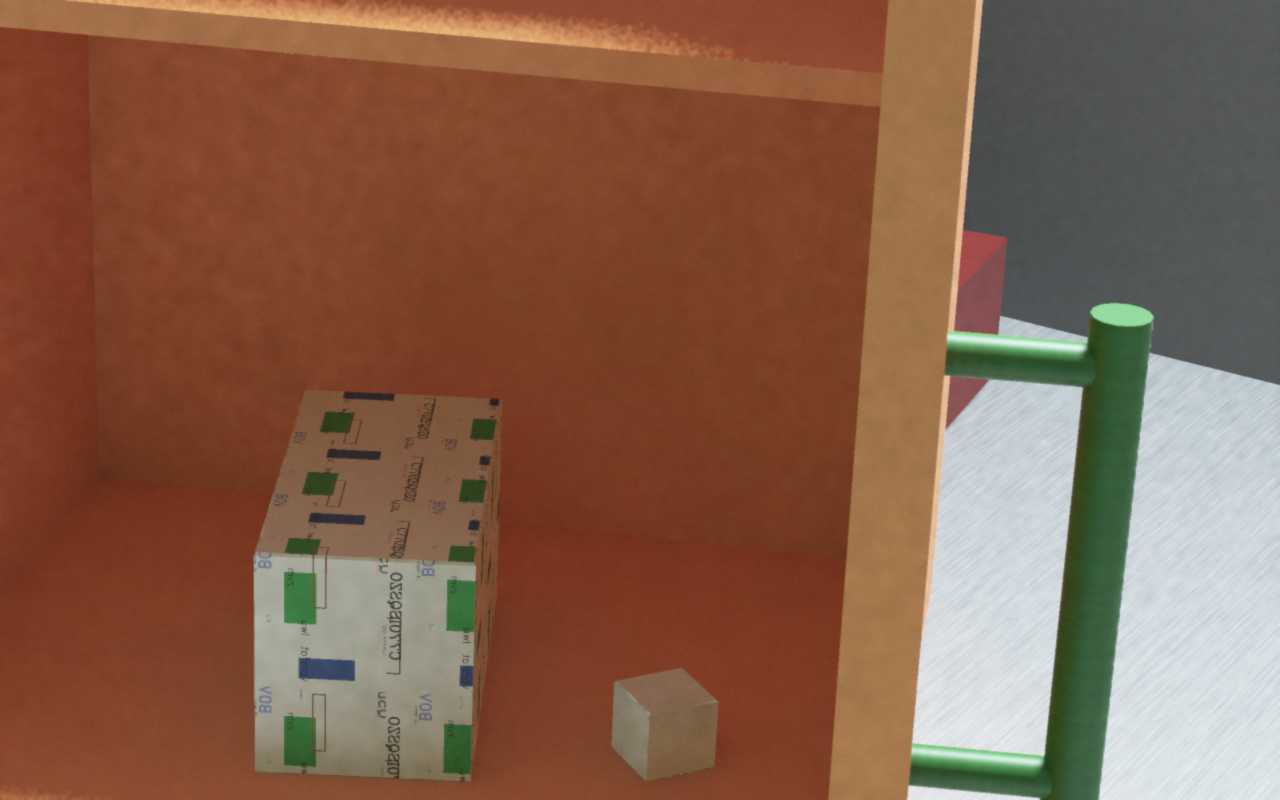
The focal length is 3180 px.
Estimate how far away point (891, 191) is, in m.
0.522
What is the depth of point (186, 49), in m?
1.144
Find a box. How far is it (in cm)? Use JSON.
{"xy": [378, 587], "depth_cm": 98.5}
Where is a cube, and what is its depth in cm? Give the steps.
Position in the image: (664, 724)
Endpoints: (612, 735), (717, 714)
Size in the image = √((717 - 612)² + (735 - 714)²) = 107 px
Real size ≈ 3.6 cm
Distance = focal length × real size / size in the image = 3180 × 3.6 / 107 = 107.0 cm
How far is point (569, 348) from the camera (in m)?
1.163
